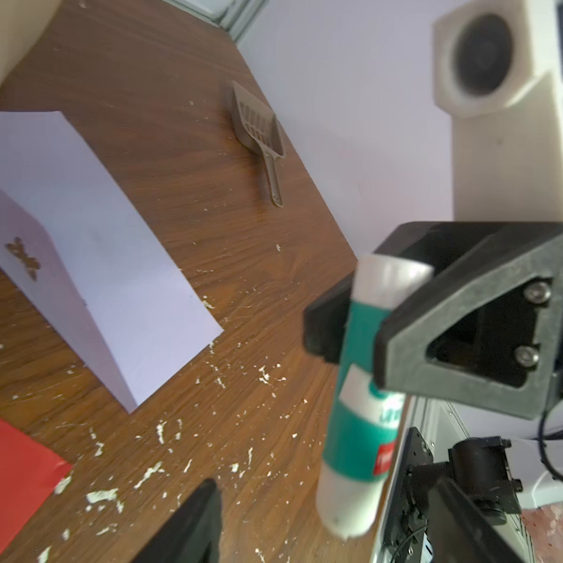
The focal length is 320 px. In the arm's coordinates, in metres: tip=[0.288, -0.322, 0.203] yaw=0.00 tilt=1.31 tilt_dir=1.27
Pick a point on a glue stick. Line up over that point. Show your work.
Glue stick: at (361, 418)
Going straight down, the gripper lands at: (99, 541)
Error right in the picture ≈ -0.002 m
Error up in the picture ≈ 0.014 m
Picture right, in the arm's axes = (cos(yaw), sin(yaw)) = (cos(0.00), sin(0.00)) = (1.000, 0.000)
Picture up, in the arm's axes = (-sin(yaw), cos(yaw)) = (0.000, 1.000)
Move = error right × picture right + error up × picture up = -0.002 × (1.000, 0.000) + 0.014 × (0.000, 1.000) = (-0.002, 0.014) m
New position = tip + move = (0.288, -0.322) + (-0.002, 0.014) = (0.286, -0.308) m
Distance to move = √((-0.002)² + 0.014²) = 0.014 m
Already lined up (within 0.02 m)? 0.014 < 0.02, so yes
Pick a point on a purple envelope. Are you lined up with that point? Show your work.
Purple envelope: at (68, 245)
Going straight down, the gripper lands at: (99, 541)
Error right in the picture ≈ -0.094 m
Error up in the picture ≈ 0.163 m
Picture right, in the arm's axes = (cos(yaw), sin(yaw)) = (cos(0.00), sin(0.00)) = (1.000, 0.000)
Picture up, in the arm's axes = (-sin(yaw), cos(yaw)) = (0.000, 1.000)
Move = error right × picture right + error up × picture up = -0.094 × (1.000, 0.000) + 0.163 × (0.000, 1.000) = (-0.094, 0.163) m
New position = tip + move = (0.288, -0.322) + (-0.094, 0.163) = (0.194, -0.159) m
Distance to move = √((-0.094)² + 0.163²) = 0.188 m
Lined up (within 0.02 m)? 0.188 ≥ 0.02, so no
